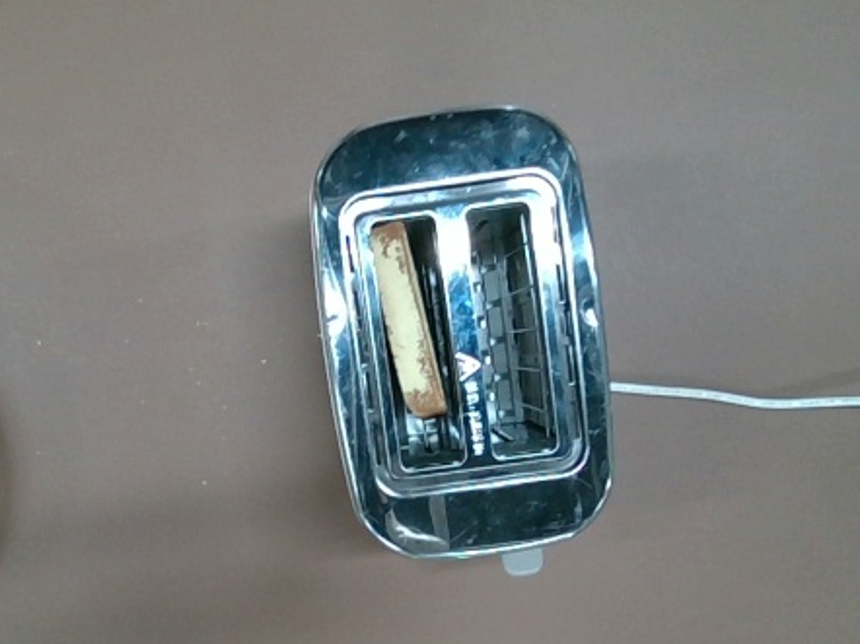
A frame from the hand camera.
Prompt: Tell me if the toaster is wider than 300 mm.
Response: no

Prompt: Looking at this picture, how long is the toaster in millimeters?
Response: 245 mm

Prompt: distance between the bread located at column 407, row 316 and the toaster located at column 460, row 382 in millimeters?
Response: 54 mm

